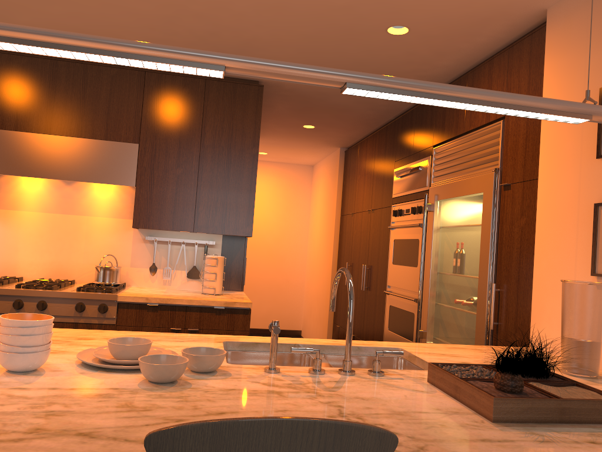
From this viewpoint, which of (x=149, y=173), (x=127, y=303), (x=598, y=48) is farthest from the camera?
(x=149, y=173)

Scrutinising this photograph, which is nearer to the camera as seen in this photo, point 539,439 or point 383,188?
point 539,439

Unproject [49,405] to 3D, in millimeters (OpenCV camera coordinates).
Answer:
(-570, 406, 1183)

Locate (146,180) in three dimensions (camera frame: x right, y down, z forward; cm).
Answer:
(-115, -34, 386)

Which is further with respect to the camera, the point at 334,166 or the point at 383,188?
the point at 334,166

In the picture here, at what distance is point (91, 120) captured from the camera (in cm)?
380

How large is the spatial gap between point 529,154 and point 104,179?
284 centimetres

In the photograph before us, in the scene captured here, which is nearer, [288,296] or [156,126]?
[156,126]

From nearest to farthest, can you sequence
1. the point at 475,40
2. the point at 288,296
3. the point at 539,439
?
the point at 539,439 → the point at 475,40 → the point at 288,296

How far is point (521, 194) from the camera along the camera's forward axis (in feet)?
9.07

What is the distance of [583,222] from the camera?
2.24 m

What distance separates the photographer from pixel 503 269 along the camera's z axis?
287cm

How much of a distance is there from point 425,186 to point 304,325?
4.28 m

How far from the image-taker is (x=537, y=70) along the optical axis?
2714mm

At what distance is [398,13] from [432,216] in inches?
59.9

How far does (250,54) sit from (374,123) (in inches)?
76.2

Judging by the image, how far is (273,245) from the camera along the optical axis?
788cm

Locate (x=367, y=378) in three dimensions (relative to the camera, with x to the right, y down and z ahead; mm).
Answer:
(212, 484, 1660)

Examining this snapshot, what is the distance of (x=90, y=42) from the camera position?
1.49 m

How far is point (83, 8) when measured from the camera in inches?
118

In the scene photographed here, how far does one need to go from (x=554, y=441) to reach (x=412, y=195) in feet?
10.3

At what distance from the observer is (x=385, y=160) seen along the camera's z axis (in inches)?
194

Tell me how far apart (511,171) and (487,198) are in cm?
24
